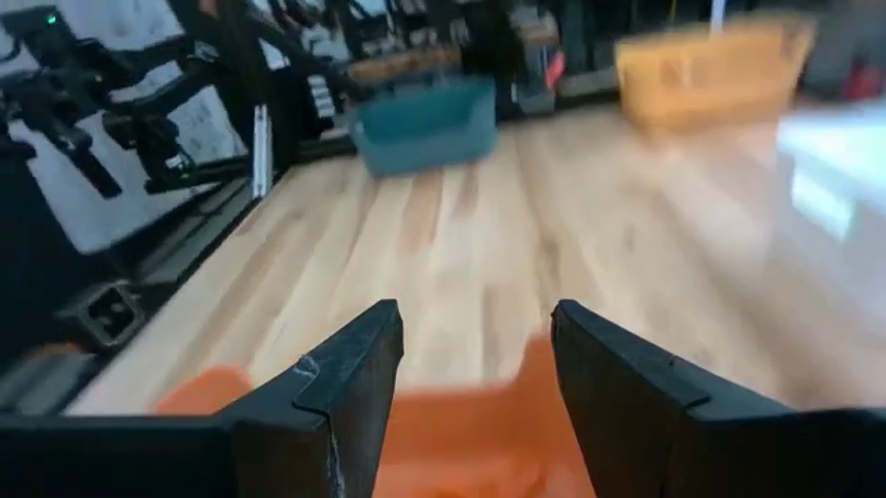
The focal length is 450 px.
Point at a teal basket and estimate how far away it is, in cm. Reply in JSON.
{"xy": [435, 119], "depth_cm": 69.7}
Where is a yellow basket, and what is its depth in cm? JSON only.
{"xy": [702, 76], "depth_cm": 52.8}
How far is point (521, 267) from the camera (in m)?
0.39
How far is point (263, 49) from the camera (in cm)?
67.2
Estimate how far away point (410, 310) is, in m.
0.37
